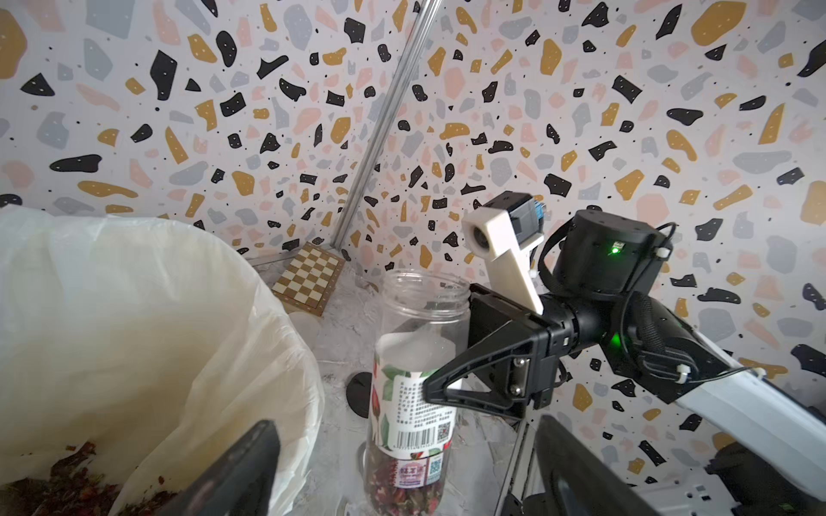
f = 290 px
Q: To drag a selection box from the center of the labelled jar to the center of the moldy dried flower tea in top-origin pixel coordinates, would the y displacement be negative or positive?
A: Positive.
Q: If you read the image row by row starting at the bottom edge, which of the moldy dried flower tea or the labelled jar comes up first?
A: The moldy dried flower tea.
